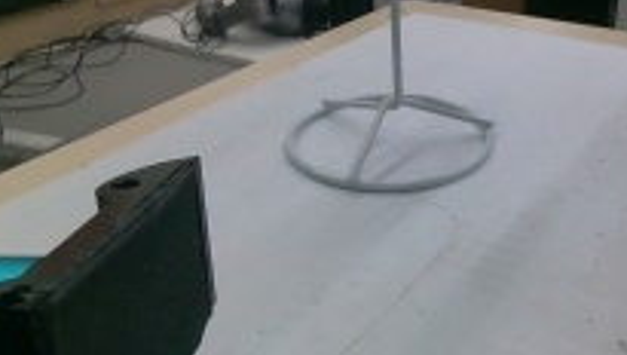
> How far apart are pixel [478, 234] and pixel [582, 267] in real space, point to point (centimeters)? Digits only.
5.7
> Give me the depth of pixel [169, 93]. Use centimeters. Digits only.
223.1
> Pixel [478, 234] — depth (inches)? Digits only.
13.5
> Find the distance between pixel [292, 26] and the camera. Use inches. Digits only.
97.5
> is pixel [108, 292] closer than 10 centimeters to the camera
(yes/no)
Yes.
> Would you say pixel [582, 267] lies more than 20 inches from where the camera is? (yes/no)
No.
